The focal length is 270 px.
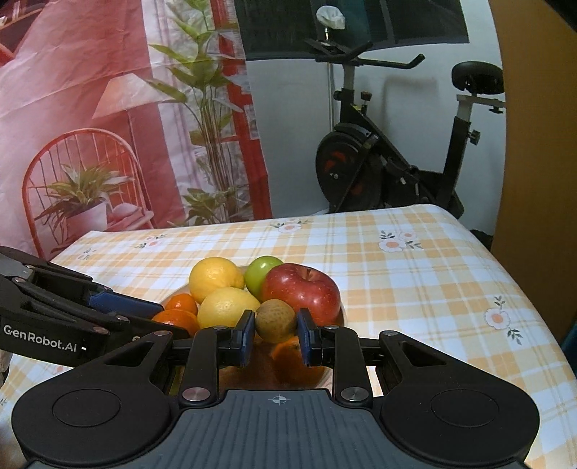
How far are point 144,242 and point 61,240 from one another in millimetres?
413

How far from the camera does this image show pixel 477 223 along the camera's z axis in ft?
3.325

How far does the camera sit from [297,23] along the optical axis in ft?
4.223

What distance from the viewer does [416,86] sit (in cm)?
99.1

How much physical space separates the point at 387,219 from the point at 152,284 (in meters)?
0.380

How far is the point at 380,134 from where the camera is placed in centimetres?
104.5

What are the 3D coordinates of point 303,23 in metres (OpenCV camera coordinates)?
(0.174, -1.518, 1.298)

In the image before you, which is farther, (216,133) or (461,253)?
(216,133)

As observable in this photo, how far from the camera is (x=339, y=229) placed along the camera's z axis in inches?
16.08

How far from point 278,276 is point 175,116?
815 mm

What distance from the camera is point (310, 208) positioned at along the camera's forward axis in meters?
1.678

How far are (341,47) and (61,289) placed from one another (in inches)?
57.99

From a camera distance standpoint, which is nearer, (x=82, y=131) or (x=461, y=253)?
(x=461, y=253)

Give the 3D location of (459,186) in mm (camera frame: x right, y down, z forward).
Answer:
(859, -308, 1029)

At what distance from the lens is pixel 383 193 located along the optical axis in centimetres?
120.8

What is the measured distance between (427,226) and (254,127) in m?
0.842

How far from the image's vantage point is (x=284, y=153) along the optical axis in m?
1.479

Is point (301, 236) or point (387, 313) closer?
point (387, 313)

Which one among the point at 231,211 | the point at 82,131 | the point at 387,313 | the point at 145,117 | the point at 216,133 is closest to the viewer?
the point at 387,313

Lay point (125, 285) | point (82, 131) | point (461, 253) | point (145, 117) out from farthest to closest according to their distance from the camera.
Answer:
point (145, 117)
point (82, 131)
point (125, 285)
point (461, 253)

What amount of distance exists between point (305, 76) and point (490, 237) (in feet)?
4.367

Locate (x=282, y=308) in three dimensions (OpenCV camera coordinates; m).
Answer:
(0.003, 0.028, 0.131)

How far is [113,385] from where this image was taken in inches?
2.09
